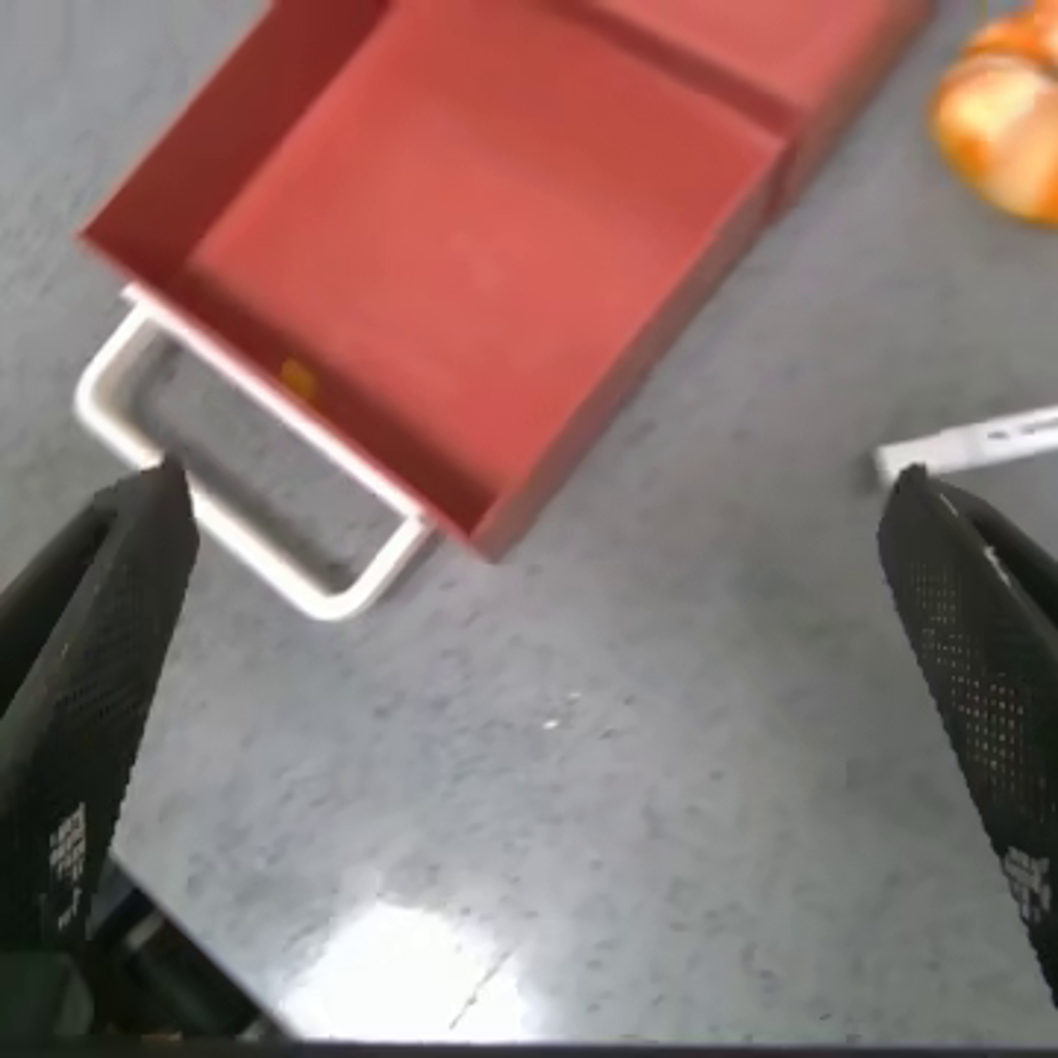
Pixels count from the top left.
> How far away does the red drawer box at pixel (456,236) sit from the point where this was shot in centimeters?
39.6 cm
